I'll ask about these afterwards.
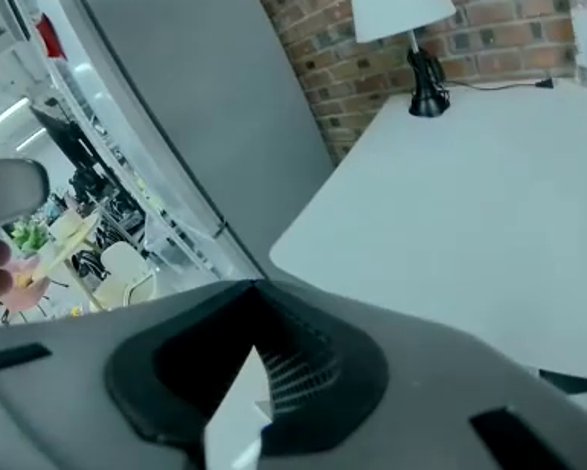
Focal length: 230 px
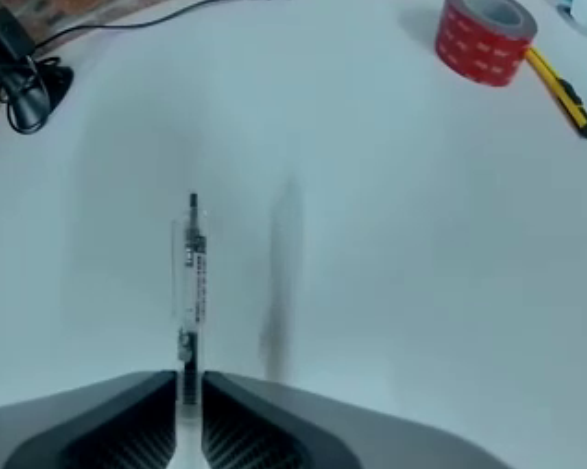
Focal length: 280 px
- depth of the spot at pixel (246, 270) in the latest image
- It's about 148 millimetres away.
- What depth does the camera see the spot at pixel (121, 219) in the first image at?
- It's roughly 2618 millimetres from the lens.
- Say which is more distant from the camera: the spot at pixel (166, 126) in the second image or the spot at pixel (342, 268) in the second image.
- Probably the spot at pixel (166, 126) in the second image.
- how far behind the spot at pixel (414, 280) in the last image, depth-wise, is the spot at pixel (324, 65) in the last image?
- Around 45 millimetres, I think.
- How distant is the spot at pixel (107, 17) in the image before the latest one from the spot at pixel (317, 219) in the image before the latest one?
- It's about 585 millimetres.
